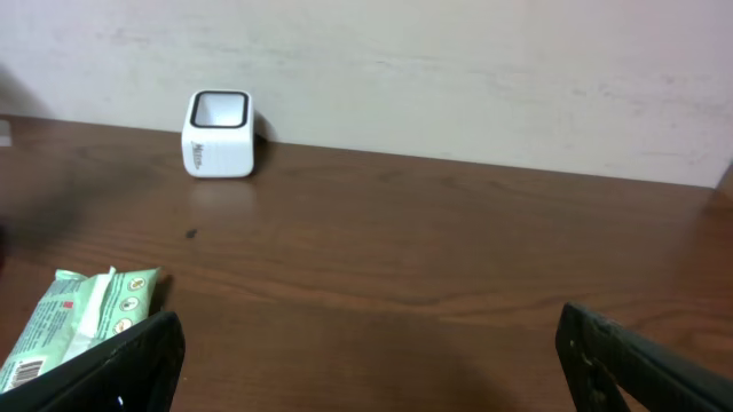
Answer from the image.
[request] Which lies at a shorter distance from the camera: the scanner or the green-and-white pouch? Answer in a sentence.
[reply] The nearer to the camera, of the scanner and the green-and-white pouch, is the green-and-white pouch.
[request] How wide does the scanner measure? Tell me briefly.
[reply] Edge to edge, the scanner spans 8.9 cm.
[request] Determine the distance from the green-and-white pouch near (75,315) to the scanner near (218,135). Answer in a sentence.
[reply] A string stretched from the green-and-white pouch to the scanner would measure 26.8 cm.
